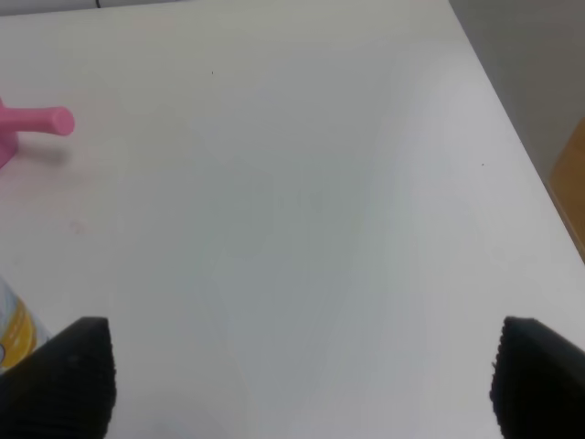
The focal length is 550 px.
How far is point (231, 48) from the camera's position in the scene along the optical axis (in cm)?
59.1

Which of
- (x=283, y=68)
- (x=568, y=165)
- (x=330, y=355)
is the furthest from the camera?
(x=568, y=165)

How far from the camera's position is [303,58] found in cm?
57.8

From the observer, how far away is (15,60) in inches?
22.97

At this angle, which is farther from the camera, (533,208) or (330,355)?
(533,208)

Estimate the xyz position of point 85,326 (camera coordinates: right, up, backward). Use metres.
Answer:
(-0.040, -0.020, -0.108)

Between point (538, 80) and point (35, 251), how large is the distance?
916 mm

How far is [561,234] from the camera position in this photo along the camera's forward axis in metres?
0.433

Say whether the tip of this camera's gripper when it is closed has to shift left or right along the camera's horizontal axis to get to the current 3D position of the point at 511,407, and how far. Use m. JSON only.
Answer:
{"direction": "right", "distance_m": 0.041}

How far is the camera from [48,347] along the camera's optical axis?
0.100 meters

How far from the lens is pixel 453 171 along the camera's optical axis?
47.6cm

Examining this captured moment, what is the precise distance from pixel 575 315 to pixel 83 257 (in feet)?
1.188

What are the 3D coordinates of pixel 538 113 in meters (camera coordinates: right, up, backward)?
(0.474, 0.208, -1.062)

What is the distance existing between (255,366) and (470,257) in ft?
0.598

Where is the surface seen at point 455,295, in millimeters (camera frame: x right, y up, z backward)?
(119, -53, -400)

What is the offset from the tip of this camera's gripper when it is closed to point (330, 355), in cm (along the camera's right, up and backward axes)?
(2.2, -5.8, -25.2)

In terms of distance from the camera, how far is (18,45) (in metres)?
0.601

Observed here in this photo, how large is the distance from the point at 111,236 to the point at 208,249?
0.079 metres

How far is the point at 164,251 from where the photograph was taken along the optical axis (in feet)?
1.404

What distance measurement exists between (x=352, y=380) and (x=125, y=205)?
0.233 meters

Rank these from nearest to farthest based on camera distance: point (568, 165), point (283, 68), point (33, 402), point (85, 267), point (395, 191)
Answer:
point (33, 402) < point (85, 267) < point (395, 191) < point (283, 68) < point (568, 165)

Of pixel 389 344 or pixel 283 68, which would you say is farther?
pixel 283 68

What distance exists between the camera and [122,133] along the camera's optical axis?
51.2cm

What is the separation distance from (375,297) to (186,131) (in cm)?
23.9

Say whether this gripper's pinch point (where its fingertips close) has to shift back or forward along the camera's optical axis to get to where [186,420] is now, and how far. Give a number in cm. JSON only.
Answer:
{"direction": "forward", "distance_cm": 22.6}

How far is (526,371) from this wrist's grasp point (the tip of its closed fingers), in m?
0.043

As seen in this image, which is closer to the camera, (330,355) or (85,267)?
(330,355)
